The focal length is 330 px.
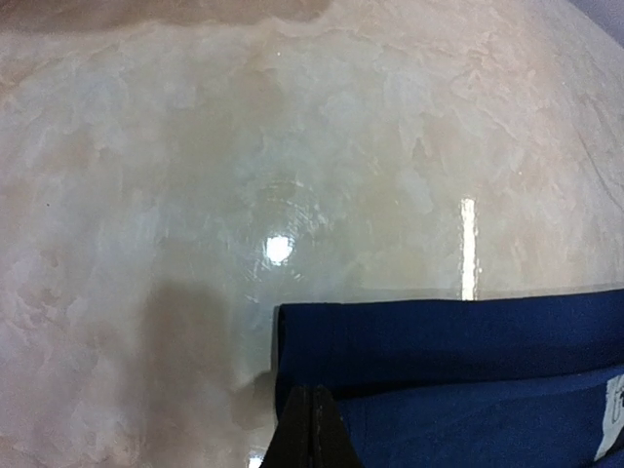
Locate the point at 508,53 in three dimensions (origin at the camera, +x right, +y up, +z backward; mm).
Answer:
(160, 142, -209)

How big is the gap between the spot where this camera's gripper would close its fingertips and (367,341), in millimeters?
52

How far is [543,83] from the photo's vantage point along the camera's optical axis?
0.213 meters

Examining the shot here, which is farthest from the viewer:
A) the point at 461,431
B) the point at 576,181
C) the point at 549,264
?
the point at 576,181

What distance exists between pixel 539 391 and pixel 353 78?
216 mm

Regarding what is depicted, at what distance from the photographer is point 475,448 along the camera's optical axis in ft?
0.454

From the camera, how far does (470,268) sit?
161mm

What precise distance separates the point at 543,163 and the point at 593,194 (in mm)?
72

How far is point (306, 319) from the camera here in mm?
137

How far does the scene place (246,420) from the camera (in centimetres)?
12.5

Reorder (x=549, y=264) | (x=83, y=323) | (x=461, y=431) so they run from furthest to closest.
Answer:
1. (x=549, y=264)
2. (x=461, y=431)
3. (x=83, y=323)

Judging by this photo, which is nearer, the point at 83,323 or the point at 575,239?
the point at 83,323

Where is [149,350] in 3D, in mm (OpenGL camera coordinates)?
(-67, -51, -122)

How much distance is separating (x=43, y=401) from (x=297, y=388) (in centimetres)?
12.5

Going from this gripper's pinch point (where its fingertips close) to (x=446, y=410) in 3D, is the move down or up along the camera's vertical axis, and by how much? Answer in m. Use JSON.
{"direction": "down", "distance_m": 0.038}

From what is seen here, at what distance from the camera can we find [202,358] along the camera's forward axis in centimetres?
12.6

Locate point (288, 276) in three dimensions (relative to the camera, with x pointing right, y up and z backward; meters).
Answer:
(-0.009, -0.020, -0.140)

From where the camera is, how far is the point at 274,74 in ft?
0.516

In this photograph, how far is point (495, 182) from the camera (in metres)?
0.176

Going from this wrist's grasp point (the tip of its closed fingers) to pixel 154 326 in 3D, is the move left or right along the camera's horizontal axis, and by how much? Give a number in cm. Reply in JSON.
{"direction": "left", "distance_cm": 6.5}

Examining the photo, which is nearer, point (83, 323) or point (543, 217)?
point (83, 323)

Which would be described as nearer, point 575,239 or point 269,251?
point 269,251

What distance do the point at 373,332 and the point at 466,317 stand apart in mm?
52

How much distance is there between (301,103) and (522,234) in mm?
150

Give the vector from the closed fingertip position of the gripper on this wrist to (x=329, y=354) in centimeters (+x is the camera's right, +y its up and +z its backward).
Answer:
(0.8, -0.1, -4.2)

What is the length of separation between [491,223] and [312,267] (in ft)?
0.354

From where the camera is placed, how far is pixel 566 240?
18.5cm
